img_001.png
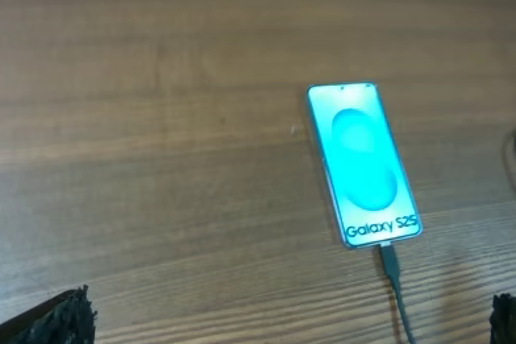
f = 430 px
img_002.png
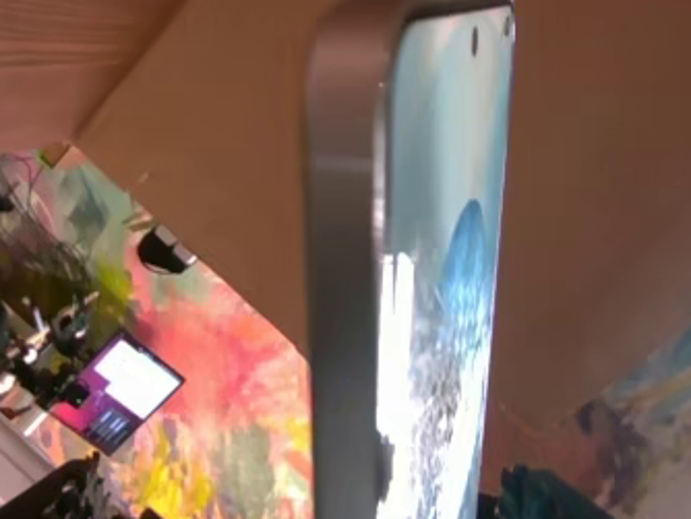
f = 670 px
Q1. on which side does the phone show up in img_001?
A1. right

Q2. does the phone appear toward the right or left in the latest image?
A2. left

